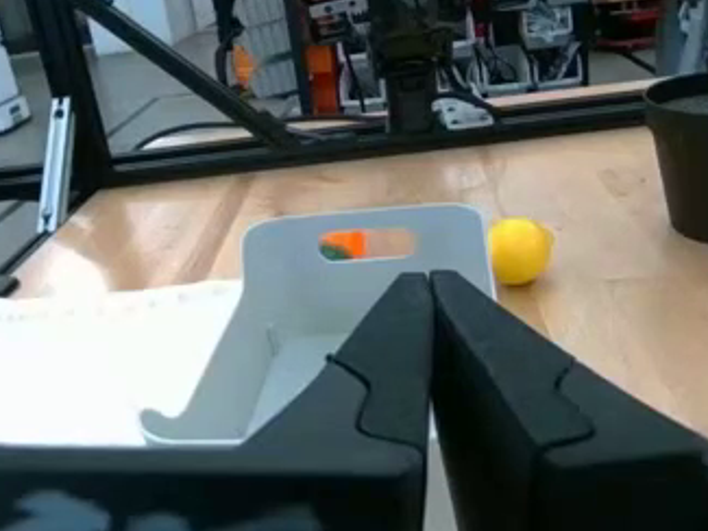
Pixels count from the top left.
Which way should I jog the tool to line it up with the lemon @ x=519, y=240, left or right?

right

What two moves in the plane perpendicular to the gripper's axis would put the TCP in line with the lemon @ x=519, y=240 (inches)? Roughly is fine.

4 to the right; 5 down

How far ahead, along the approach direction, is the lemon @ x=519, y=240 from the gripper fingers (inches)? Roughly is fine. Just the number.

12

